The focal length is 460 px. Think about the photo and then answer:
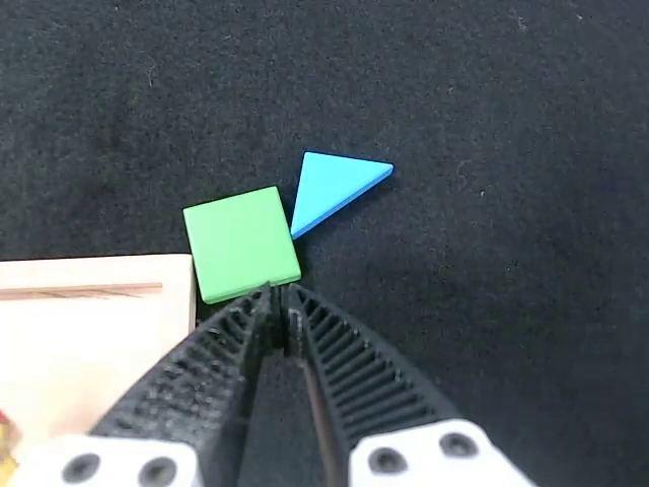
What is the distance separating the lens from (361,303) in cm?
16.8

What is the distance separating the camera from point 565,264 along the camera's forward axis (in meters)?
0.174

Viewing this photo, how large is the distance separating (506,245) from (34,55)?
0.211 meters

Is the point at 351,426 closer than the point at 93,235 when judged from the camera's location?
Yes

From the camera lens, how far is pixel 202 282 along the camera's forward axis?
16.1 centimetres

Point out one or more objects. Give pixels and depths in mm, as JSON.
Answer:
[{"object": "blue triangle", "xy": [335, 188], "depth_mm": 173}, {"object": "green square", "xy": [241, 244], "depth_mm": 165}]

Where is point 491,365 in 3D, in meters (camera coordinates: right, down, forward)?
(0.061, 0.046, 0.162)

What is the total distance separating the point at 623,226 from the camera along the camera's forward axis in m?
0.179

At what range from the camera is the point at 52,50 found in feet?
0.653

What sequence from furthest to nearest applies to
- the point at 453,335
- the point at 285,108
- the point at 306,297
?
1. the point at 285,108
2. the point at 453,335
3. the point at 306,297

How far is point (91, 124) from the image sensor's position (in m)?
0.188

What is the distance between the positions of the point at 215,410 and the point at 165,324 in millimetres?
81

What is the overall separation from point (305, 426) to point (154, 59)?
0.160 metres

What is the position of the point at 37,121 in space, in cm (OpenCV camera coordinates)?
(-11.5, -4.7, 18.8)

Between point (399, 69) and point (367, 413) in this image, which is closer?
point (367, 413)

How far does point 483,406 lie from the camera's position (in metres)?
0.158

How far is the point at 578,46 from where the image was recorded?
0.204m

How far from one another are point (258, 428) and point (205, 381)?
0.238 feet
